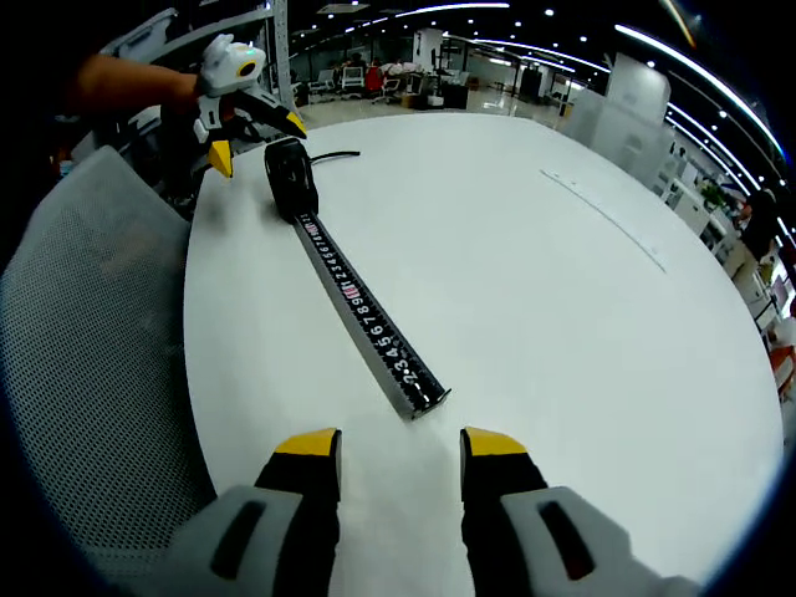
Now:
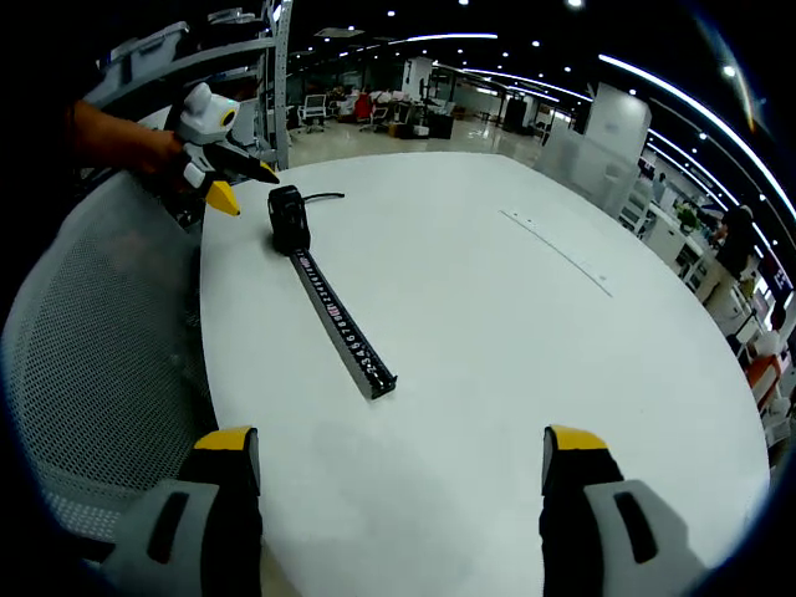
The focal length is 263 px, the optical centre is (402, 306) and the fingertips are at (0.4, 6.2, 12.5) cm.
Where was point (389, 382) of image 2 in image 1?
[437, 396]
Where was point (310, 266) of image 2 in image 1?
[318, 234]
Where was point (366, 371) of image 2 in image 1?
[402, 380]
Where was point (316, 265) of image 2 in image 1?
[326, 232]
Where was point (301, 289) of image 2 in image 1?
[307, 263]
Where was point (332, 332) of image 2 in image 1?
[349, 320]
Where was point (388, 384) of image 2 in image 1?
[436, 400]
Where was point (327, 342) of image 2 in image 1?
[342, 331]
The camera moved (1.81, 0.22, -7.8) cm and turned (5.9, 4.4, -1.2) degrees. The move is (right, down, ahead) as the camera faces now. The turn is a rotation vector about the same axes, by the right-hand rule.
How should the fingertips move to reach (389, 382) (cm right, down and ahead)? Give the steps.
In image 1: (437, 396)
Lens distortion: small
Corrected for the turn = (437, 396) rotated by (-5.9, -4.4, 1.2) degrees = (415, 427)
Shift in y = 427 − 382 = 45 px
Pixels from centre = 427 − 306 = 121 px
Depth = (focal length × move down − pixels from centre × move ahead) / shift = (263 × 0.22 − 121 × (-7.8)) / 45 = (57.86 − (-943.8)) / 45 = 1001.66 / 45 = 22.3 cm
Right of the camera = (x − centre x) × depth / focal length = (389 − 402) × 22.3 / 263 = -1.1 cm
Down from the camera = (y − centre y) × depth / focal length = (382 − 306) × 22.3 / 263 = 6.4 cm
Offset = (right, down, depth) − fingertips = (-1.1, 6.4, 22.3) − (0.4, 6.2, 12.5) = (-1.5, 0.2, 9.8) cm
Between the fingers? no
